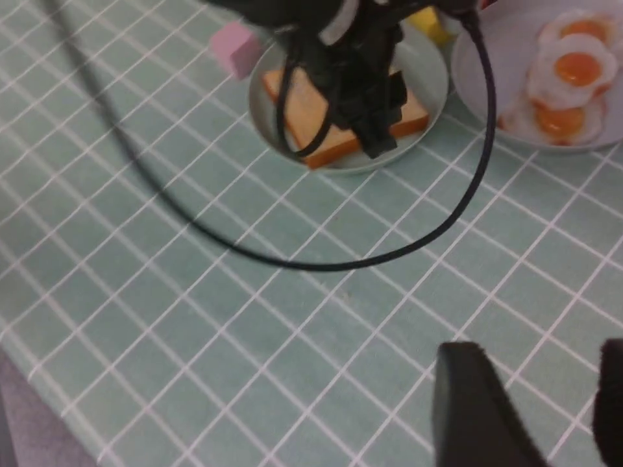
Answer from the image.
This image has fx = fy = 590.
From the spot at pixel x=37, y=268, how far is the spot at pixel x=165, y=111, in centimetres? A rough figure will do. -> 20
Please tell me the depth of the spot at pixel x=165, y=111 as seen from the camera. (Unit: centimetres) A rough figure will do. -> 60
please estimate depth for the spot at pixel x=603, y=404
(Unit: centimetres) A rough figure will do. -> 11
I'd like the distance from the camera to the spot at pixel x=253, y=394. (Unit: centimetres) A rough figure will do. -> 45
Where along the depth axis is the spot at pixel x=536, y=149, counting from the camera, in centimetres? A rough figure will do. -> 51
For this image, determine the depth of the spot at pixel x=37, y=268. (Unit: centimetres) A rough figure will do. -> 53
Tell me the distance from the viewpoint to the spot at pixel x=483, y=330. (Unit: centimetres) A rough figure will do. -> 45
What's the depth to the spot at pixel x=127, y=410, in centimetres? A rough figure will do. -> 46
